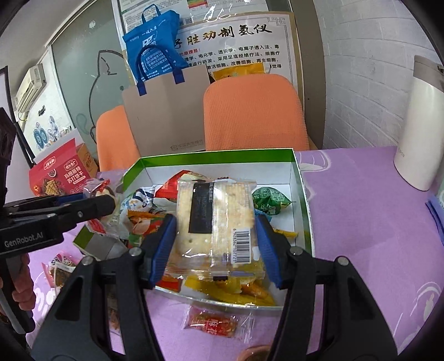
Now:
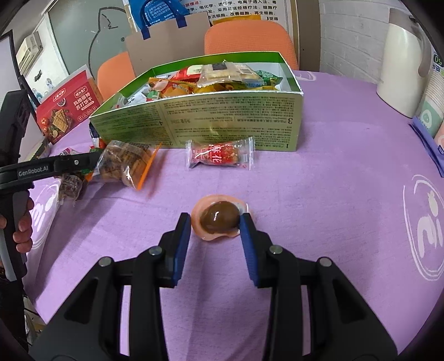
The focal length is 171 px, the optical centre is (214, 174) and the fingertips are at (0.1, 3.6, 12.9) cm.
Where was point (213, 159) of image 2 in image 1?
[208, 330]
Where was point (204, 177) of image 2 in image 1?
[198, 341]
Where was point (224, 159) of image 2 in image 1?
[219, 333]
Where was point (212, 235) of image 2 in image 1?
out of view
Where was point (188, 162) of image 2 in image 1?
[183, 324]
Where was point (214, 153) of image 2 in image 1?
[210, 326]
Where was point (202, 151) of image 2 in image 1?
[199, 322]
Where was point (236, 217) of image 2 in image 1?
out of view
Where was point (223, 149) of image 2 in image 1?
[220, 324]
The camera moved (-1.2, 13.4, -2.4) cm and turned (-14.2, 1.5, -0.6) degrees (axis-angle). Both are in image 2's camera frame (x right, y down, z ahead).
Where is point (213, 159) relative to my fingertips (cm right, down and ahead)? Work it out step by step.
In image 1: (208, 330)
Lens distortion: too large to triangulate
Depth by eye ≈ 16.5 cm
Right of the camera = (x − centre x) × depth ÷ focal length = (213 − 214) × 16.5 ÷ 171 = -0.1 cm
Down from the camera = (y − centre y) × depth ÷ focal length = (159 − 174) × 16.5 ÷ 171 = -1.4 cm
From the fingertips = (right, down, depth) − fingertips = (-0.1, -1.4, 16.5) − (0.1, 3.6, 12.9) = (-0.2, -5.0, 3.6) cm
Between the fingers? no
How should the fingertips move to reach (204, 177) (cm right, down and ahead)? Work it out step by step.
In image 1: (198, 341)
Lens distortion: too large to triangulate
Depth by eye ≈ 16.9 cm
Right of the camera = (x − centre x) × depth ÷ focal length = (204 − 214) × 16.9 ÷ 171 = -1.0 cm
Down from the camera = (y − centre y) × depth ÷ focal length = (177 − 174) × 16.9 ÷ 171 = 0.3 cm
From the fingertips = (right, down, depth) − fingertips = (-1.0, 0.3, 16.9) − (0.1, 3.6, 12.9) = (-1.1, -3.3, 4.0) cm
Between the fingers? no
